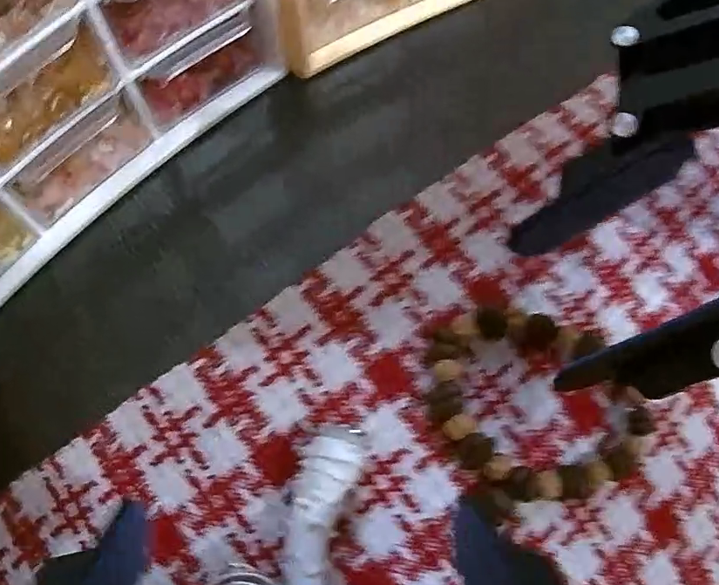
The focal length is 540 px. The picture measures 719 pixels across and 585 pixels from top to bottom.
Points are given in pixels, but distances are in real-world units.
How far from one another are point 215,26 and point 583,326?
0.16 metres

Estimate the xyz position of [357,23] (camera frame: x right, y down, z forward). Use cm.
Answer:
(0.2, -11.7, 21.2)

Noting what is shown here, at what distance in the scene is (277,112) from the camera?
204 millimetres

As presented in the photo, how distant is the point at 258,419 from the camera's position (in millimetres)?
156

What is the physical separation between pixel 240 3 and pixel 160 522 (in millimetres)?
178

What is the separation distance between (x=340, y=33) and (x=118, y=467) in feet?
0.62

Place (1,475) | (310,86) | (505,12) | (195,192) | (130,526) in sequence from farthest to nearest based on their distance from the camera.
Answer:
1. (505,12)
2. (310,86)
3. (195,192)
4. (1,475)
5. (130,526)

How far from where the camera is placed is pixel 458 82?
0.696 feet

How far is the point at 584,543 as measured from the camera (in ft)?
0.47

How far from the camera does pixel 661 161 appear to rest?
4.66 inches

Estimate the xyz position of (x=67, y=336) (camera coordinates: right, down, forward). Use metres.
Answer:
(-0.102, 0.013, 0.167)

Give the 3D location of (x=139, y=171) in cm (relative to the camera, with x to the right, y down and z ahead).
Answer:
(-8.3, -4.9, 19.0)

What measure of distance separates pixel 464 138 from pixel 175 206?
0.367 feet

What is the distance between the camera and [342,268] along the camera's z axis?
17.6cm

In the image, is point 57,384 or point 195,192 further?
point 195,192

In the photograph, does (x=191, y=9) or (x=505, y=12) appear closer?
(x=191, y=9)

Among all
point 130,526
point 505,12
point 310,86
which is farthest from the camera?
point 505,12

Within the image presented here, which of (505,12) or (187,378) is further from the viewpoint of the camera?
(505,12)

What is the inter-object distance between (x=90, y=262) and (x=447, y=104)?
15.1 centimetres

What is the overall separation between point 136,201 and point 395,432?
0.13 metres

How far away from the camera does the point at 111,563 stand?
83 millimetres

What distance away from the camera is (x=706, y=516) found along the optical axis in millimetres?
145

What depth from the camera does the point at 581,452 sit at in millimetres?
154
